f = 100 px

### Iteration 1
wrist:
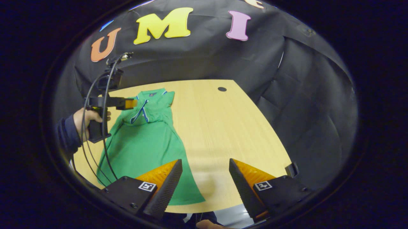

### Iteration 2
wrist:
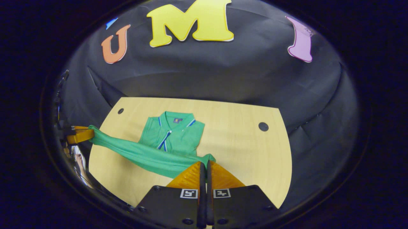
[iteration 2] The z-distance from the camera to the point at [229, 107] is 50.7 cm.
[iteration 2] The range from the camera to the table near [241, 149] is 35.7 cm.
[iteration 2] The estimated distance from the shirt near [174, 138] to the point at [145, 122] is 20.0 cm.
